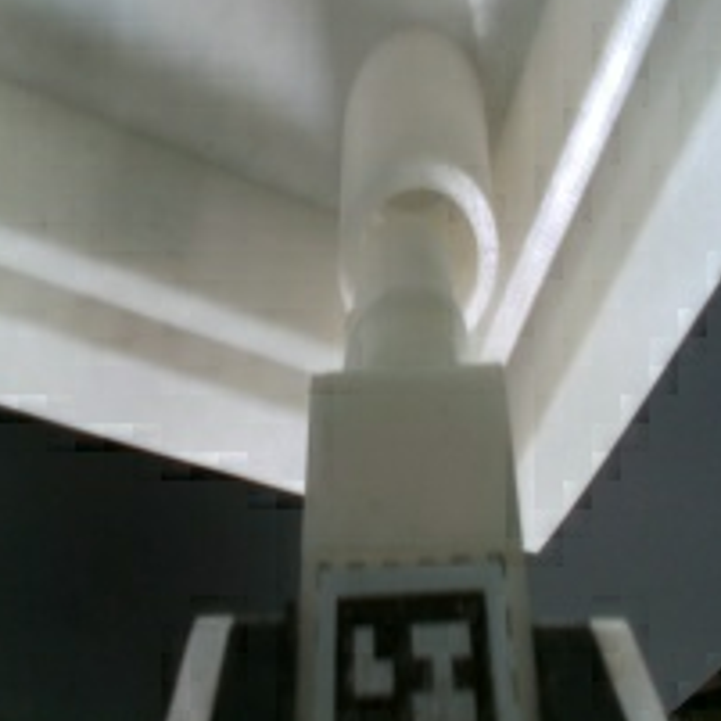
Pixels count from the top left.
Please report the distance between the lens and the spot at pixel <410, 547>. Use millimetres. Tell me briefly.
74 mm.
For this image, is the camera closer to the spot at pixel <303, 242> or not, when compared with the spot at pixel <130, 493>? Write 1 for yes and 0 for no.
1
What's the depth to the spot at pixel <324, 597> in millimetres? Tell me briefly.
73 mm or so.
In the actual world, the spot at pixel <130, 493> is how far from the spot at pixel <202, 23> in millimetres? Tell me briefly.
Estimated: 120 mm.
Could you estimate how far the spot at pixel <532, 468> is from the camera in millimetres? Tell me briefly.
Roughly 148 mm.
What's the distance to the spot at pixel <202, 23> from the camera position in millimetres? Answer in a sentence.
It's about 123 mm away.
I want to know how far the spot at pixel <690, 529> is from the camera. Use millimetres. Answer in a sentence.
It's 213 mm away.
